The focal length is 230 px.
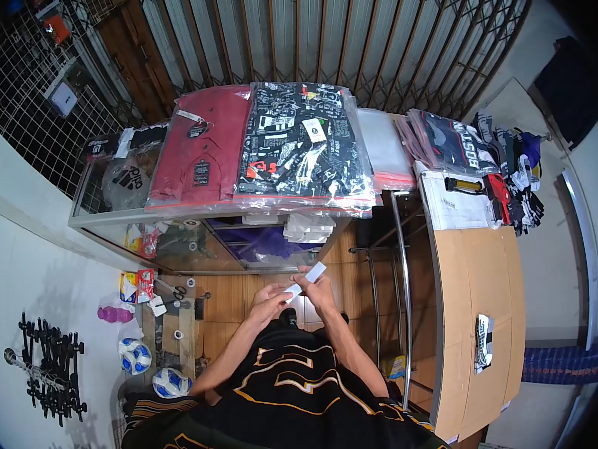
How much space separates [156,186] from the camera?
1.558 feet

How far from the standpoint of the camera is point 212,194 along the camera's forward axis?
0.472 metres

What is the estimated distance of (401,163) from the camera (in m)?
0.815

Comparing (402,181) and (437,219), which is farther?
(402,181)

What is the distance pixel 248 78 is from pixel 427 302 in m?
2.126

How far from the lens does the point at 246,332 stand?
47.4 centimetres

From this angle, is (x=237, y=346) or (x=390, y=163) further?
(x=390, y=163)

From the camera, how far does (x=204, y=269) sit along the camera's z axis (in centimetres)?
145.8

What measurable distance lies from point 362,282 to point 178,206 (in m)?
1.375

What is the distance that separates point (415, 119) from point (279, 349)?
2.964ft

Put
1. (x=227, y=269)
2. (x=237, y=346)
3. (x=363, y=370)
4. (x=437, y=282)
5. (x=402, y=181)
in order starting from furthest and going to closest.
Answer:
(x=227, y=269) > (x=402, y=181) > (x=437, y=282) > (x=237, y=346) > (x=363, y=370)

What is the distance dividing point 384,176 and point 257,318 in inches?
24.59

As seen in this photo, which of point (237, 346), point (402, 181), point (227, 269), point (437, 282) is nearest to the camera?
point (237, 346)

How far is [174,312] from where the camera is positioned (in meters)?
1.190

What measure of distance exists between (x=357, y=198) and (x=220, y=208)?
0.301 m

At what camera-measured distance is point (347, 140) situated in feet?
1.669

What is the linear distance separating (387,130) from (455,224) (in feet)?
1.632

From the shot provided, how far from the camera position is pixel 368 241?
1.581 m

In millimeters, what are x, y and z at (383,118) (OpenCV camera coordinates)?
(402, -491, 936)

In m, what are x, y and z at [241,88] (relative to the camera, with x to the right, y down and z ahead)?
(-0.159, -0.398, 0.567)

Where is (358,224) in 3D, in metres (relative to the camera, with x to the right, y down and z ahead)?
(0.430, 0.000, 1.615)

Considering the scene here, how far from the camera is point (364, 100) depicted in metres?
1.695

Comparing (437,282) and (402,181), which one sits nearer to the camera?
(437,282)
